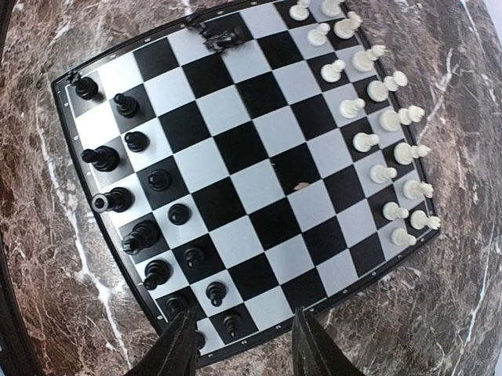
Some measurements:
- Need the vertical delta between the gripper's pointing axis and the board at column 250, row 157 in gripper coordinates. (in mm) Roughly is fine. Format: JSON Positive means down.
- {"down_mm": -23}
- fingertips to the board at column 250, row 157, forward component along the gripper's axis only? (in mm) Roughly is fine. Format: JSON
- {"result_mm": 127}
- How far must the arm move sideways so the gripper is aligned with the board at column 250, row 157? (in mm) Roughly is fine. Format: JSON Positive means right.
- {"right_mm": 5}
